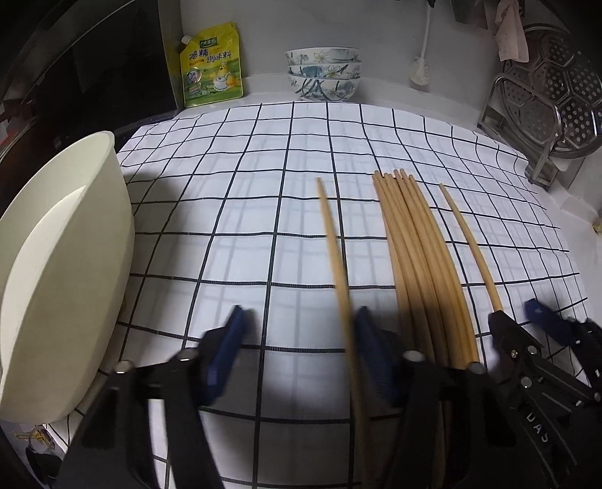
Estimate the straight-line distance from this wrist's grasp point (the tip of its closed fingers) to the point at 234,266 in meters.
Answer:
0.052

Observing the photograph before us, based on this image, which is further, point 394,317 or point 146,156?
point 146,156

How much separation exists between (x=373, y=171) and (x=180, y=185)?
0.188 metres

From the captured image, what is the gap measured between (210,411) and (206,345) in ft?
0.156

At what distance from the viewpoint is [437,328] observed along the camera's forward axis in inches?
4.55

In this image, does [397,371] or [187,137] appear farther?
[187,137]

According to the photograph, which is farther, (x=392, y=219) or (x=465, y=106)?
(x=465, y=106)

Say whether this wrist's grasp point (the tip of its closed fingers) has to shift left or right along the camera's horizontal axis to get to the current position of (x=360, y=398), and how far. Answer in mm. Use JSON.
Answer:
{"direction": "right", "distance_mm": 31}

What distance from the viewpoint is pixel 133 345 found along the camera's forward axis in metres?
0.108

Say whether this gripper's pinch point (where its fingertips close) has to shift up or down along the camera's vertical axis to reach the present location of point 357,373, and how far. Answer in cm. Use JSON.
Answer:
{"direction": "down", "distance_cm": 2.8}

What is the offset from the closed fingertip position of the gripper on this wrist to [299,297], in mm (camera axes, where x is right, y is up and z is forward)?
(-1, 9, 2)

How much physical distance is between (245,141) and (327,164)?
103mm

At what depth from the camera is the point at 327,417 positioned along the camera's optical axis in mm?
93

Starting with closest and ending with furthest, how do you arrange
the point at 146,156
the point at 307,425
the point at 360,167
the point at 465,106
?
the point at 307,425
the point at 360,167
the point at 146,156
the point at 465,106

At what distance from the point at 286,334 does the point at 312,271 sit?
43 millimetres

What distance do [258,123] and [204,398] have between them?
295mm

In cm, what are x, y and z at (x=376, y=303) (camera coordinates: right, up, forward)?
(4.4, -3.0, 13.0)

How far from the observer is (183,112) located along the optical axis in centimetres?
34.7

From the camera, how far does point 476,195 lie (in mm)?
198

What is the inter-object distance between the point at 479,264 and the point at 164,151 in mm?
362

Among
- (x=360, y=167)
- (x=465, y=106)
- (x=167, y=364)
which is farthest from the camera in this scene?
(x=465, y=106)

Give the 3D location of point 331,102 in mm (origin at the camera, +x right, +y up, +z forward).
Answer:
(43, 211, 273)

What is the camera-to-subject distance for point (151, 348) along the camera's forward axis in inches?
4.28

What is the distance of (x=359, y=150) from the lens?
0.231 m

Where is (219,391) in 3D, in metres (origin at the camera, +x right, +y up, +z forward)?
(-0.028, -0.047, 0.065)

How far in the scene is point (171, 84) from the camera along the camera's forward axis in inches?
11.52

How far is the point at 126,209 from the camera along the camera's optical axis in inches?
5.15
